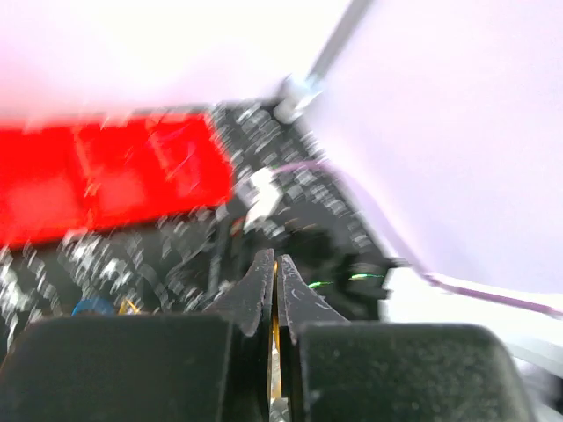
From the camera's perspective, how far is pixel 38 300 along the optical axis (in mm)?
487

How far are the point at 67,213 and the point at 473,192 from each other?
76.6 centimetres

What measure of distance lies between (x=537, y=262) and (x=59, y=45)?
917 mm

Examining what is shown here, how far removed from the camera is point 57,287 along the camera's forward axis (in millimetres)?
505

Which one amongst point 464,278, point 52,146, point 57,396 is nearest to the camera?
point 57,396

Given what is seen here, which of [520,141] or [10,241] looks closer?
[10,241]

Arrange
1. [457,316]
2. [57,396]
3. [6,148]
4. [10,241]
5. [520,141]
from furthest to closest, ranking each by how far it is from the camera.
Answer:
1. [520,141]
2. [6,148]
3. [10,241]
4. [457,316]
5. [57,396]

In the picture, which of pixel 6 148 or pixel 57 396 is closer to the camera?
pixel 57 396

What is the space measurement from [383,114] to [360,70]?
0.12 m

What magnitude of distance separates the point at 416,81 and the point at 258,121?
0.39 metres

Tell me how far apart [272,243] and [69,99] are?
1.590 feet

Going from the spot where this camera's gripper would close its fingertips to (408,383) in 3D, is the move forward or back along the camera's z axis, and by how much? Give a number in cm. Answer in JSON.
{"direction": "back", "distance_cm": 11.4}

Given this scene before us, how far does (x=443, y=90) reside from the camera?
2.284ft

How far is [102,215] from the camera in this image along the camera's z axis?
0.54 metres

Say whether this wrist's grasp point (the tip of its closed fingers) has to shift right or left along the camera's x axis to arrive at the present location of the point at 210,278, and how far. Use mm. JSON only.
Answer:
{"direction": "left", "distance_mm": 90}

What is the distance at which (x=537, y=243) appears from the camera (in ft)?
2.11

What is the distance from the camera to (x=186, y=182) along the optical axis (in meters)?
0.69

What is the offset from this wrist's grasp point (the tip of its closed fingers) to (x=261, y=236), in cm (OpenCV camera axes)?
(-2.5, 0.9, 29.2)

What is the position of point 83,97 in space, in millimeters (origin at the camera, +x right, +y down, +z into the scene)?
(-368, -216, 625)

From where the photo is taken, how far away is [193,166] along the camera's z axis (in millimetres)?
719

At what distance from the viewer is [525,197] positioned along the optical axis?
638mm

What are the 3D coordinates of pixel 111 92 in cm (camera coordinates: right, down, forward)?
(-32.8, -23.2, 65.0)

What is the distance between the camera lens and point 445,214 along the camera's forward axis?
0.76 meters

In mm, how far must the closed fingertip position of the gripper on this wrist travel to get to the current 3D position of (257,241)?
294

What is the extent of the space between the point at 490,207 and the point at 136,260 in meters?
0.68

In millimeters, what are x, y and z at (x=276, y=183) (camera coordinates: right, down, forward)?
(-14, -72, 805)

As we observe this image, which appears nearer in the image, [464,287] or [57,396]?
[57,396]
